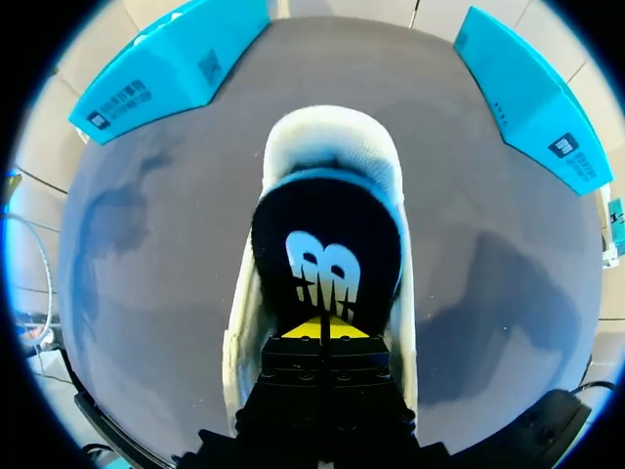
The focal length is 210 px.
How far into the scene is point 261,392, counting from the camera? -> 5.4 centimetres or so.
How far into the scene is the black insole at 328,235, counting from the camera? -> 6.9 centimetres or so.
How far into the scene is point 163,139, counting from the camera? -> 18.8 centimetres or so.
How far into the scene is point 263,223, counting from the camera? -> 7.0 centimetres or so.
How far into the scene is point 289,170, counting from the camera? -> 6.3 centimetres or so.
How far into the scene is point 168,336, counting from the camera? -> 15.1 centimetres or so.
